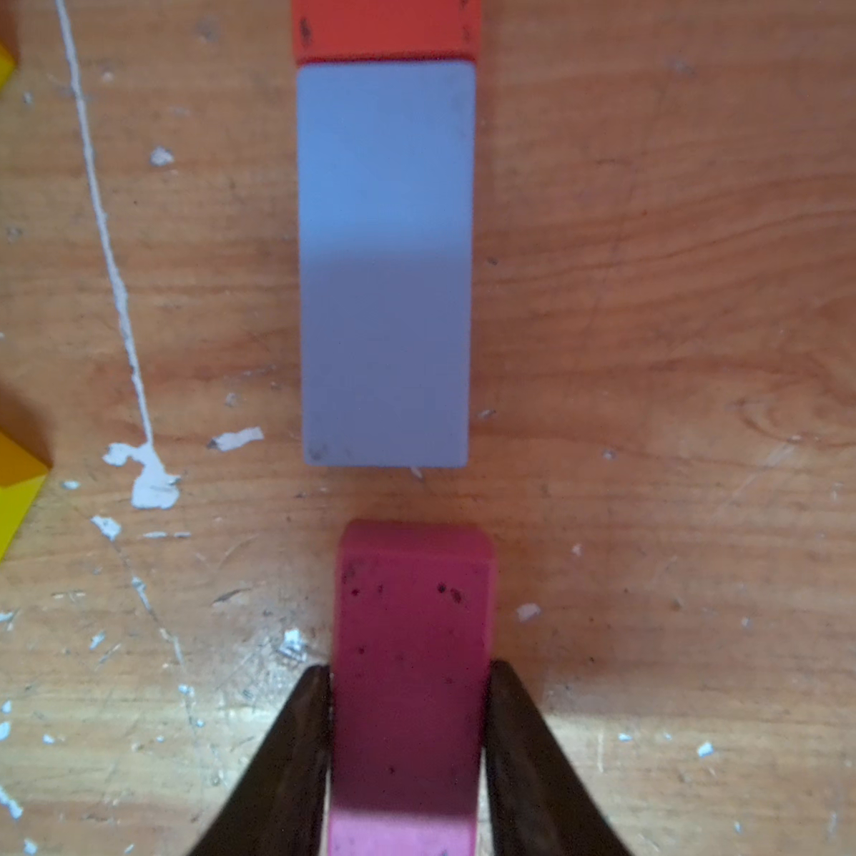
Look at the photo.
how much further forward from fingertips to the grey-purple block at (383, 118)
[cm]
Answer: 2.7 centimetres.
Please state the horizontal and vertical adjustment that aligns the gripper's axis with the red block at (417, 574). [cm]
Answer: Right: 0.1 centimetres, up: 2.6 centimetres.
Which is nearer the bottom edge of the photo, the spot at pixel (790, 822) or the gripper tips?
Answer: The spot at pixel (790, 822).
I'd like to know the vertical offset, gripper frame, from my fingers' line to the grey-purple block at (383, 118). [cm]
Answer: Up: 9.3 centimetres.
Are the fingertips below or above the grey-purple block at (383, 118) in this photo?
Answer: Below.
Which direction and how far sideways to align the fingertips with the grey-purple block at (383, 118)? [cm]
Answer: Left: 0.5 centimetres.
